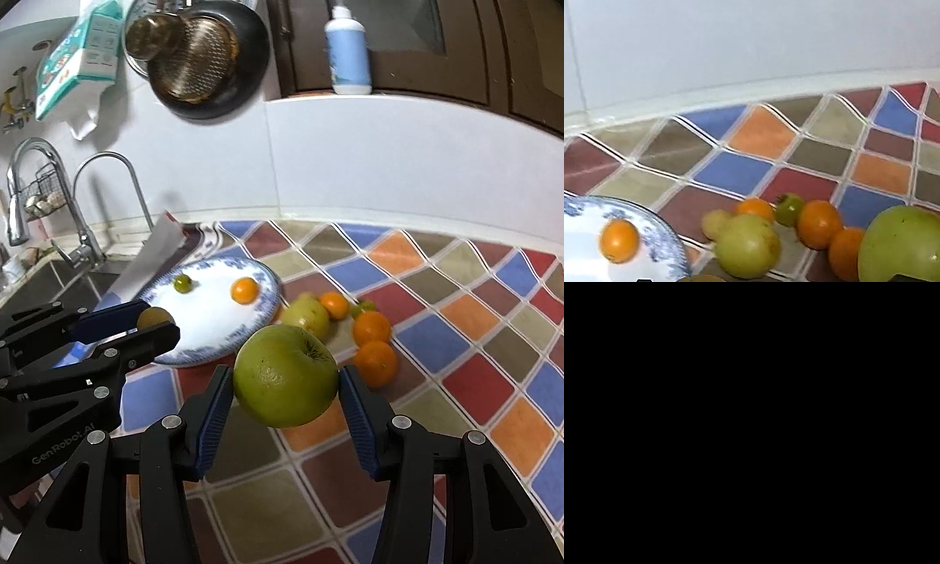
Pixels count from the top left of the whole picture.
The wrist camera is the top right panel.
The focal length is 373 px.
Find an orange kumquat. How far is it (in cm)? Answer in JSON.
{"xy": [619, 241], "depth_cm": 29.3}
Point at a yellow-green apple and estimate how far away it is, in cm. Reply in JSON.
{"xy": [747, 245], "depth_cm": 26.4}
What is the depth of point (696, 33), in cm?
40.4
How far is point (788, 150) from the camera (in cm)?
43.9
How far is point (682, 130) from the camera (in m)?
0.431
